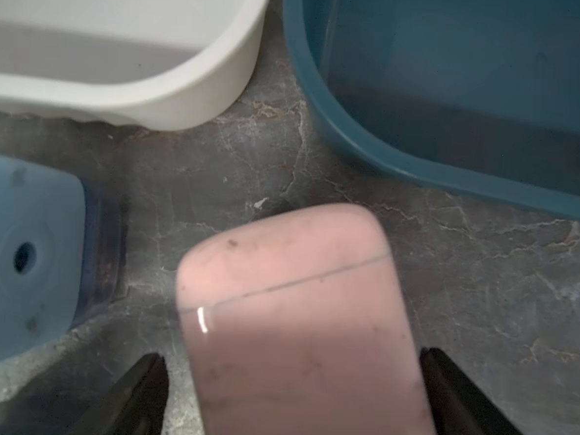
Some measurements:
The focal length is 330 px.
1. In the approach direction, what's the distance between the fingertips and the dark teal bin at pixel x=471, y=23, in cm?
12.2
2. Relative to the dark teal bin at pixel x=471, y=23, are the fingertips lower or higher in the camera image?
lower
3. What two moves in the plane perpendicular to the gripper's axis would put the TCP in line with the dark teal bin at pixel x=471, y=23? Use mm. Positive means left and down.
(-90, -84)
